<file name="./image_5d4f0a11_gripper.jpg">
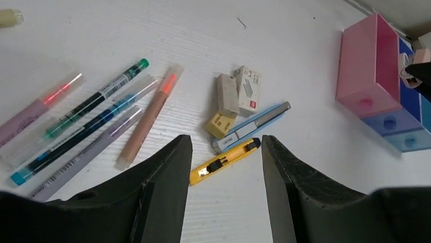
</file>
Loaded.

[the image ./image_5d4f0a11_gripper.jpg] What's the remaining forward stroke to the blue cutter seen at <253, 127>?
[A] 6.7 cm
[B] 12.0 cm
B
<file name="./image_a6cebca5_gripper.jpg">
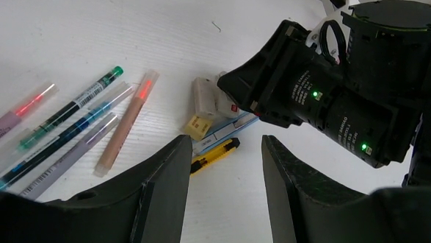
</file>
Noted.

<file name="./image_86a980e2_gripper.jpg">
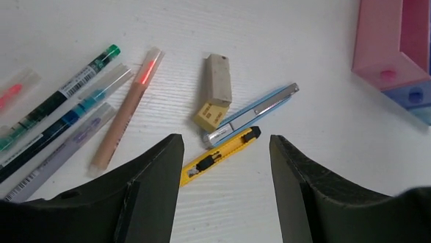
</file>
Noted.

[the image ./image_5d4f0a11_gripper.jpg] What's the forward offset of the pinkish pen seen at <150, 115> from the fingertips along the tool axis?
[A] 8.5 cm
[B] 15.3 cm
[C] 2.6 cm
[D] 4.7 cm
A
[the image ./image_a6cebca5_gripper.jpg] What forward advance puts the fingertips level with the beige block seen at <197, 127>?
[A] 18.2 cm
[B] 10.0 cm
B
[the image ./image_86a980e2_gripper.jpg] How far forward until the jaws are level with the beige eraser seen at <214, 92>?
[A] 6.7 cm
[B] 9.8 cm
B
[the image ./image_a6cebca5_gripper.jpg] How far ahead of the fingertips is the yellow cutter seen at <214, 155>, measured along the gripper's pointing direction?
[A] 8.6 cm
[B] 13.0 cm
A
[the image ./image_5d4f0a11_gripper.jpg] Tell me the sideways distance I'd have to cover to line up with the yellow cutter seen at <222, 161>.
0.9 cm left
